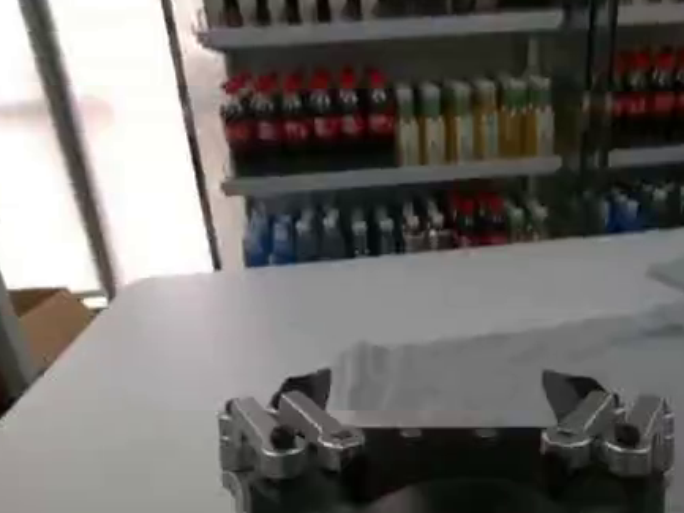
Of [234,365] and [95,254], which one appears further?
[95,254]

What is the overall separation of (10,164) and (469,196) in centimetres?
170.8

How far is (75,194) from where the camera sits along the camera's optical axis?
2069 mm

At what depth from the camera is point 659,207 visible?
1.36 meters

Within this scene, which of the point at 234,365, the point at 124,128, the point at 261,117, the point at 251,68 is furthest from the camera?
the point at 124,128

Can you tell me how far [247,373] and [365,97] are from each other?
3.423 feet

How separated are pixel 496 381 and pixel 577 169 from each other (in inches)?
41.36

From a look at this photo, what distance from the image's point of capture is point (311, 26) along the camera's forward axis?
1.26 m

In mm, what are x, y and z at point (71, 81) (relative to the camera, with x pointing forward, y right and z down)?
(1960, -944, -620)

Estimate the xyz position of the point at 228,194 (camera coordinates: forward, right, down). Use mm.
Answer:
(1404, -290, -160)

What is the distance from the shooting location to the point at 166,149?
2037mm

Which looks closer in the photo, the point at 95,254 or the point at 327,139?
the point at 327,139

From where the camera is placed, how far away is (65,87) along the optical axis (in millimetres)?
1951

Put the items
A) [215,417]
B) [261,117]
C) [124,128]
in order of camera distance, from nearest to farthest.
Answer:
[215,417] → [261,117] → [124,128]

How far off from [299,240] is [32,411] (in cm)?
103.1

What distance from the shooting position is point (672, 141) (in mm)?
1323

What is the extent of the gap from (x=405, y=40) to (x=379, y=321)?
4.348ft

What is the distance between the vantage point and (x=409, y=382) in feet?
1.30

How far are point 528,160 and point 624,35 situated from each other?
0.62m

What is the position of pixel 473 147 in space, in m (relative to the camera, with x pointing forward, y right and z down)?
(1.357, 0.351, -0.290)

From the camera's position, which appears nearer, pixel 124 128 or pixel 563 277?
pixel 563 277

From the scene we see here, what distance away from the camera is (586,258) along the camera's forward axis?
1.865ft

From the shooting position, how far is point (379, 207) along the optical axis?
1.55 metres
